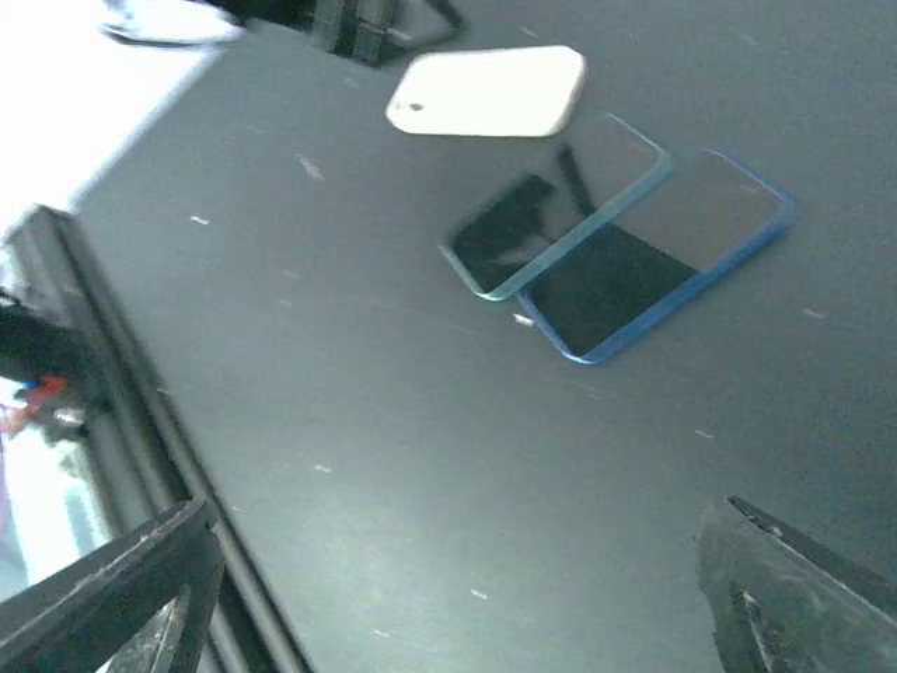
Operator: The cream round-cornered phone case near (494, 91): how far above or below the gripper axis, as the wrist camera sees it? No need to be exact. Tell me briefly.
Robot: Move 58 mm up.
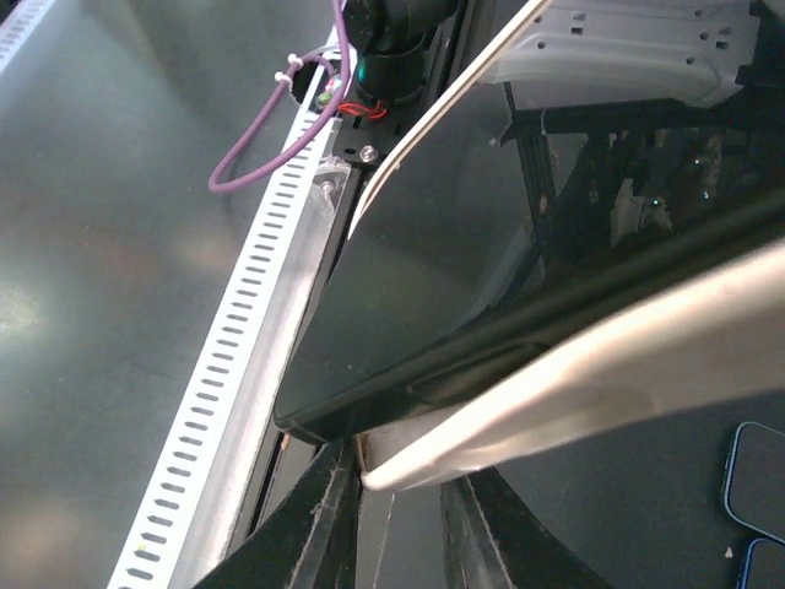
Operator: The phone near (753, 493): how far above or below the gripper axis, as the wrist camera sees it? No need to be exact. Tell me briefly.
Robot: Move 187 mm down.
